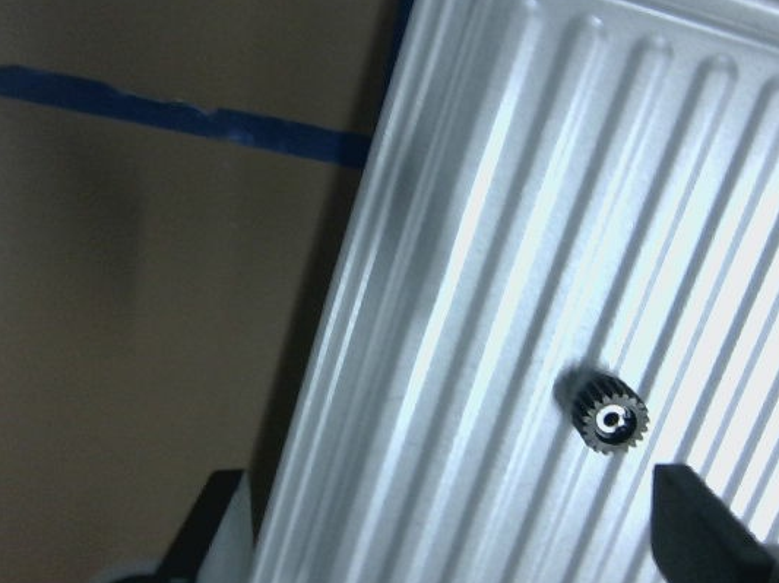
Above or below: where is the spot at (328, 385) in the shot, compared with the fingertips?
In the shot, the spot at (328, 385) is above the fingertips.

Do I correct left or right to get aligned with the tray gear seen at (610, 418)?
The tray gear seen at (610, 418)? right.

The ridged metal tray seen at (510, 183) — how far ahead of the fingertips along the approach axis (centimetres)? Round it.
The ridged metal tray seen at (510, 183): 5 cm.

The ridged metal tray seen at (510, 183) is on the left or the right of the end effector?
Right, no doubt.

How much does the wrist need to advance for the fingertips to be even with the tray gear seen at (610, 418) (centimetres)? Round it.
Something like 5 cm.

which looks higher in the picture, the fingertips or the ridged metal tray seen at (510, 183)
In the picture, the ridged metal tray seen at (510, 183) appears higher than the fingertips.

